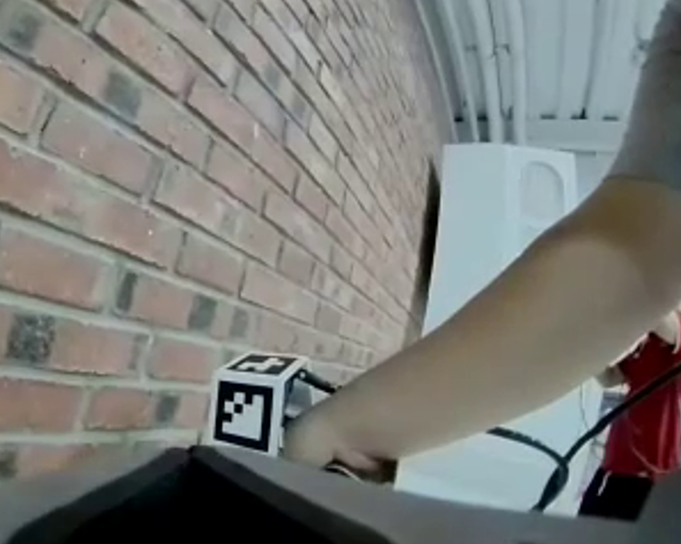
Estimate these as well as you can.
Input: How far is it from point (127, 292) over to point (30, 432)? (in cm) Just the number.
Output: 15.8
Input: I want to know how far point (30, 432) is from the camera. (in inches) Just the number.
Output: 7.5
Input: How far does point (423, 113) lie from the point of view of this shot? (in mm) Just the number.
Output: 1452
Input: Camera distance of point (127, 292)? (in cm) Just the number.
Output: 27.8
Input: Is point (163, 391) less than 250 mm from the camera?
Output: No
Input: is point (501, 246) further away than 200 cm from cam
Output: No
